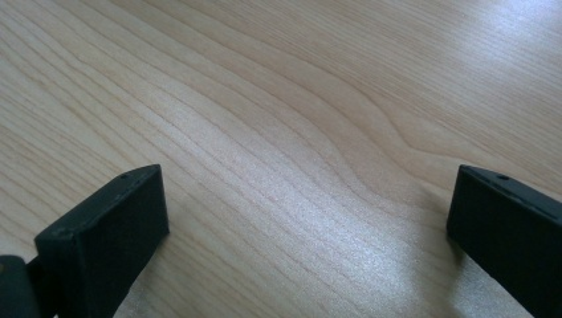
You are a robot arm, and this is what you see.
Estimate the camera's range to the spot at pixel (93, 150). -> Roughly 4.5 in.
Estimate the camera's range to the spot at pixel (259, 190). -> Roughly 4.3 in.
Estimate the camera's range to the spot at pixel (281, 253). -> Roughly 4.0 in.
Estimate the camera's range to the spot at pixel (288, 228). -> Roughly 4.1 in.
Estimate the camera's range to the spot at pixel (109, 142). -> Roughly 4.5 in.
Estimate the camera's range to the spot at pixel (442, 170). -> Roughly 4.5 in.
